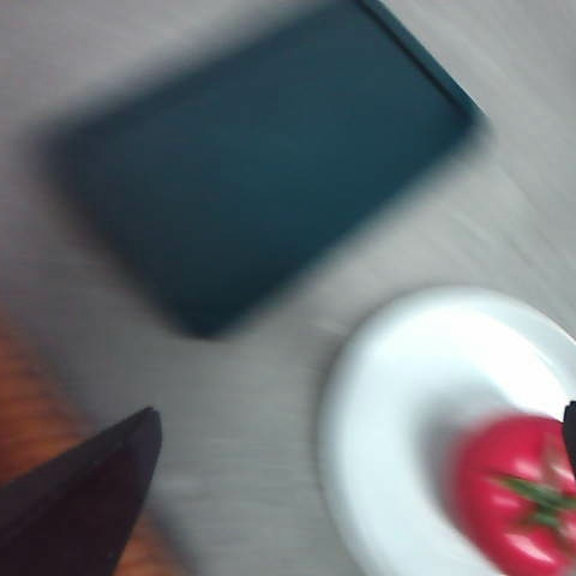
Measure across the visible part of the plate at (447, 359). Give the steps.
Physical size ≈ 18.4 cm
Edges: (348, 545), (546, 316)
Size in the image = √((546 − 348)² + (545 − 316)²) = 303 px
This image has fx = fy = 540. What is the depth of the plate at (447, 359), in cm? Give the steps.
Depth = focal length × physical size ÷ size in the image = 540 × 18.4 ÷ 303 = 32.8 cm
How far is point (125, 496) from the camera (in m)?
0.107
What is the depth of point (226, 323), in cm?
32.1
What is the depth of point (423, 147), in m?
0.392
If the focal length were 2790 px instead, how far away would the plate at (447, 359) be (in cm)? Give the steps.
Depth = focal length × physical size ÷ size in the image = 2790 × 18.4 ÷ 303 = 169.4 cm
